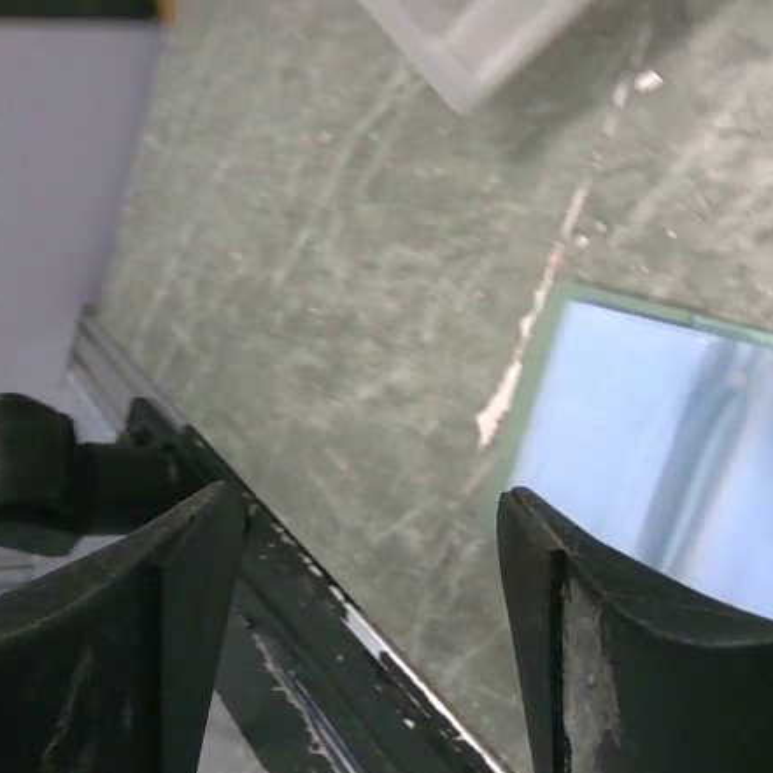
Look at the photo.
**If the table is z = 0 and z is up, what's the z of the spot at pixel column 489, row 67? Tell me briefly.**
It's 3.3 centimeters up.

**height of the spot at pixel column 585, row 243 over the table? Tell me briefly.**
Its height is 0.0 centimeters.

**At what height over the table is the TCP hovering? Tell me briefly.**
I'd estimate 12.2 centimeters.

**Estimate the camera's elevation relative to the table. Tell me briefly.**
The camera is at 22.1 centimeters.

